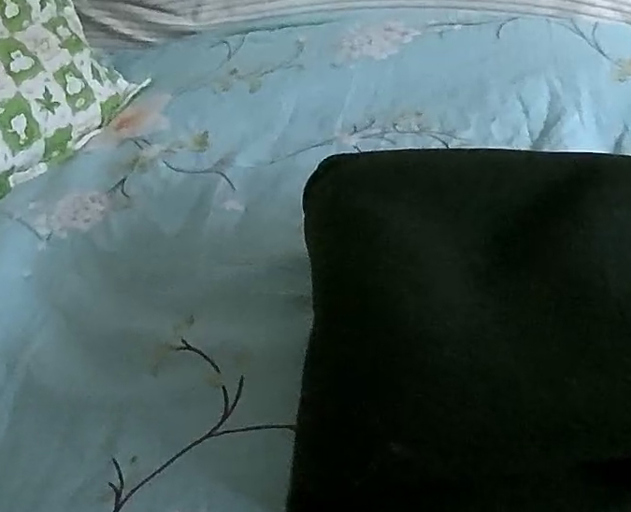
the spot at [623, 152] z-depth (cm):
36.8
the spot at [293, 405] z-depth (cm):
22.2
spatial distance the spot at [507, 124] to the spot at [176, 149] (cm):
25.3
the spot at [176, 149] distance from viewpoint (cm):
44.3
